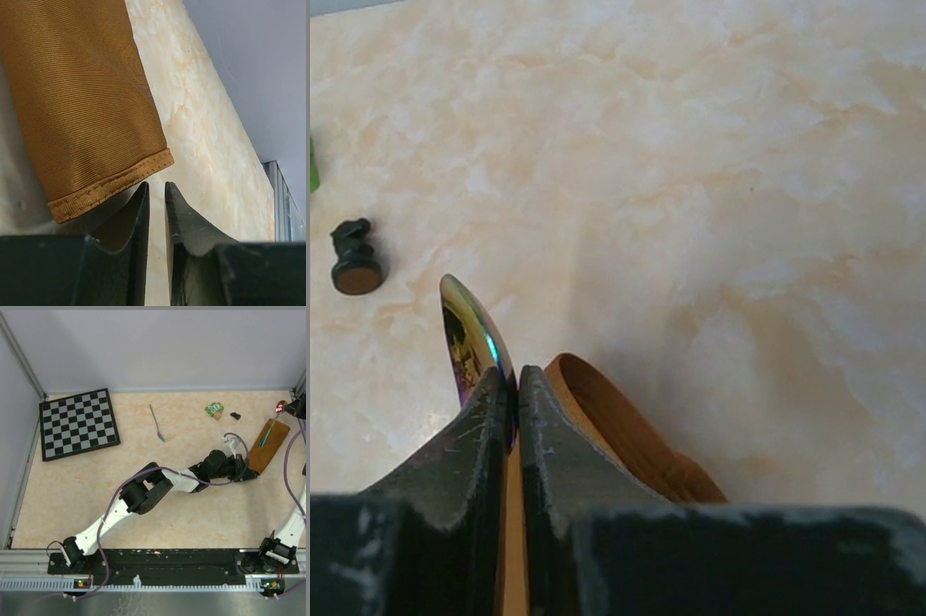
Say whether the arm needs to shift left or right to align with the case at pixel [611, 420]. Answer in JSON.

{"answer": "right"}

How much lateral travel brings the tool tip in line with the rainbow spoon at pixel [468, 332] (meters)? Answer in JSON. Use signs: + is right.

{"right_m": -0.012}

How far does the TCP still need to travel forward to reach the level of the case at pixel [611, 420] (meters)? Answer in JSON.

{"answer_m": 0.026}

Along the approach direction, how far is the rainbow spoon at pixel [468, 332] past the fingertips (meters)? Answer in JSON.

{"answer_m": 0.009}

